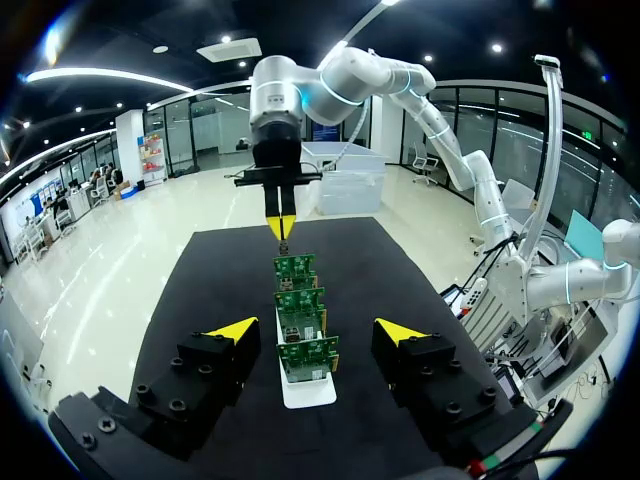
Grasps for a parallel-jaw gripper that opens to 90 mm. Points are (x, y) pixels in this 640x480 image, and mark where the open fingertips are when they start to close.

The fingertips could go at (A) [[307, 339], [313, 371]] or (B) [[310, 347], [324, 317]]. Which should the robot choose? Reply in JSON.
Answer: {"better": "A", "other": "finger_hits_object"}

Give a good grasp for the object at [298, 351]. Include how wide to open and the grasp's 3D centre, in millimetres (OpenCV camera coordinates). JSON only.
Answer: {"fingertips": [[272, 353], [344, 353]], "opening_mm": 83, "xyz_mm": [-16, 126, 214]}

